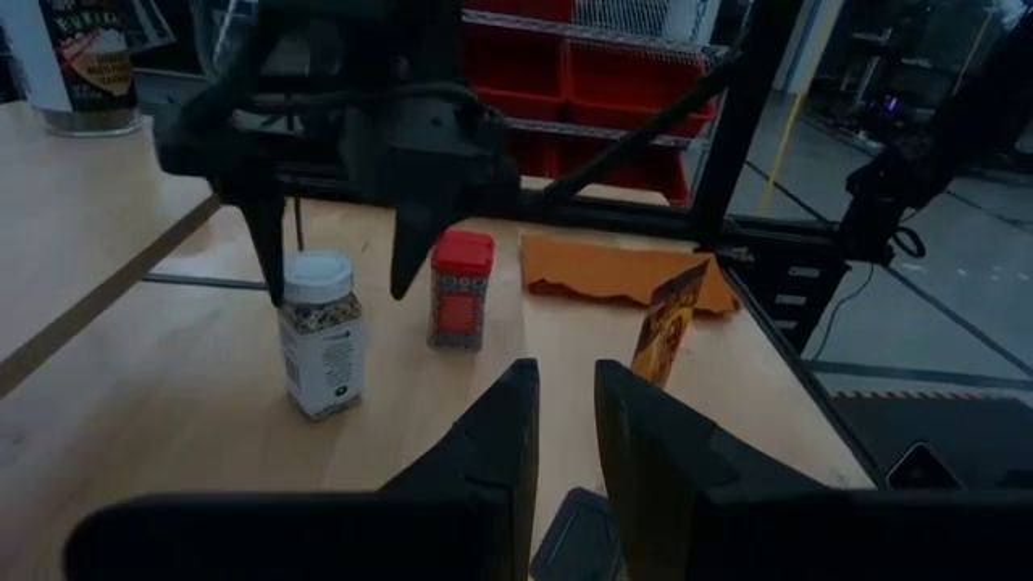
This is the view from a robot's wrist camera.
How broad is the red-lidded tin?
41mm
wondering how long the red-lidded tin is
close to 96mm
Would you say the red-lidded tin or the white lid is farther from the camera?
The red-lidded tin is the farther one.
